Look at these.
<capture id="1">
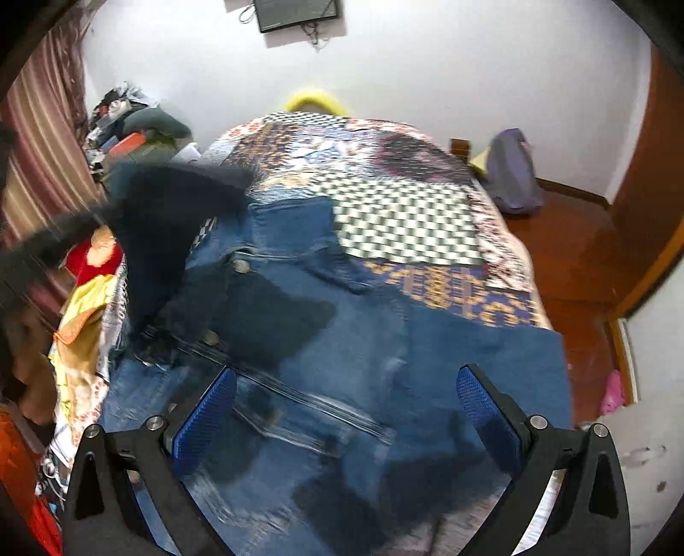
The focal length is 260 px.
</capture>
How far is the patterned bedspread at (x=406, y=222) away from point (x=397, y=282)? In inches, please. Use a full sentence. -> The straight-line distance between the patterned bedspread at (x=406, y=222) and point (x=397, y=282) is 4.7 in.
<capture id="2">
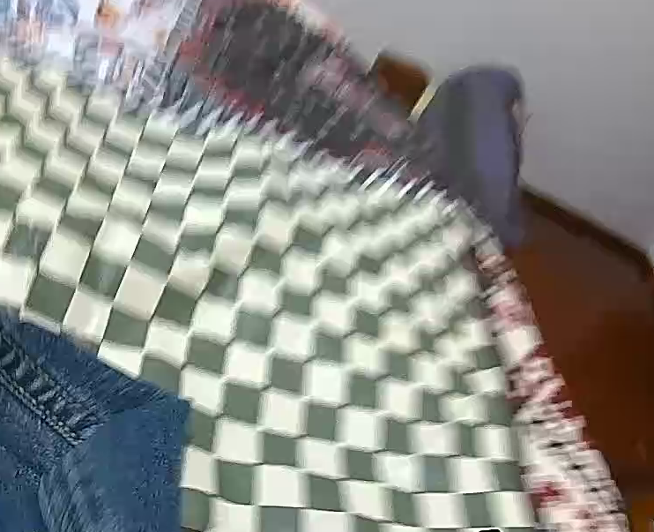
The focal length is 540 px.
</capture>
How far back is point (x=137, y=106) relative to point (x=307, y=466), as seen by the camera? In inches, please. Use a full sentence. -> The depth offset of point (x=137, y=106) relative to point (x=307, y=466) is 3.3 in.
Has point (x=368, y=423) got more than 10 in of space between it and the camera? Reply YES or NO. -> NO
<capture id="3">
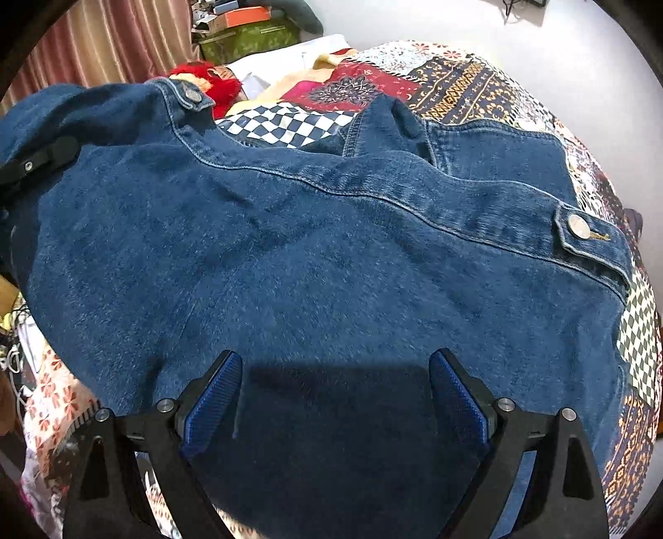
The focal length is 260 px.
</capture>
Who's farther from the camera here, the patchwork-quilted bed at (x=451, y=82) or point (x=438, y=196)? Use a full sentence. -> Of the pair the patchwork-quilted bed at (x=451, y=82) and point (x=438, y=196), the one farther out is the patchwork-quilted bed at (x=451, y=82).
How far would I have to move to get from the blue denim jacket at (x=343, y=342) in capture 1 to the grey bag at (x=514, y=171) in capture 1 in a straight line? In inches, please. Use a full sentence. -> As the crow flies, the blue denim jacket at (x=343, y=342) in capture 1 to the grey bag at (x=514, y=171) in capture 1 is 53.1 in.
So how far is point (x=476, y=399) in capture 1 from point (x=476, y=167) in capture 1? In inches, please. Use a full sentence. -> Going straight from point (x=476, y=399) in capture 1 to point (x=476, y=167) in capture 1 covers 60.2 in.
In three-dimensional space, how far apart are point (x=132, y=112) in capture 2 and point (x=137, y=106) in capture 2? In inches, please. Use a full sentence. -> The segment joining point (x=132, y=112) in capture 2 and point (x=137, y=106) in capture 2 has a length of 0.3 in.
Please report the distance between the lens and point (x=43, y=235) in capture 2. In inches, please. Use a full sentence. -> The camera sees point (x=43, y=235) in capture 2 at a depth of 6.6 in.
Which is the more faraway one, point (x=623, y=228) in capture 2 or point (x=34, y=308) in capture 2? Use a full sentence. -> In terms of distance to the camera, between point (x=623, y=228) in capture 2 and point (x=34, y=308) in capture 2 the larger belongs to point (x=623, y=228) in capture 2.
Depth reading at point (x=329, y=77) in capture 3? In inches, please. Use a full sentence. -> The picture puts point (x=329, y=77) in capture 3 at a depth of 13.6 in.
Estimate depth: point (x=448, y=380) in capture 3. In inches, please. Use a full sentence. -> Point (x=448, y=380) in capture 3 lies at roughly 3.3 in from the camera.
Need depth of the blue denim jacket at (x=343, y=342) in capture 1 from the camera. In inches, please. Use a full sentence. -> The blue denim jacket at (x=343, y=342) in capture 1 is at a depth of 10.8 in.
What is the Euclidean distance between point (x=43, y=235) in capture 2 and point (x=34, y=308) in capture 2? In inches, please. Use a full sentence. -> The vector from point (x=43, y=235) in capture 2 to point (x=34, y=308) in capture 2 has a length of 1.1 in.
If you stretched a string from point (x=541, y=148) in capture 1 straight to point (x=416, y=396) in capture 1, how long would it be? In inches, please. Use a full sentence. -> In the real scene, point (x=541, y=148) in capture 1 and point (x=416, y=396) in capture 1 are separated by 67.4 in, point to point.
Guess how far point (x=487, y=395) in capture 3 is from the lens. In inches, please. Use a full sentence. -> From the look of it, point (x=487, y=395) in capture 3 is 2.7 in from the camera.
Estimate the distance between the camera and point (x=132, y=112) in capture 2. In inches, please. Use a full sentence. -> Measured from the camera, point (x=132, y=112) in capture 2 is 9.5 in away.
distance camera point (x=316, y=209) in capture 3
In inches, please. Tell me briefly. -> The depth of point (x=316, y=209) in capture 3 is 5.3 in.
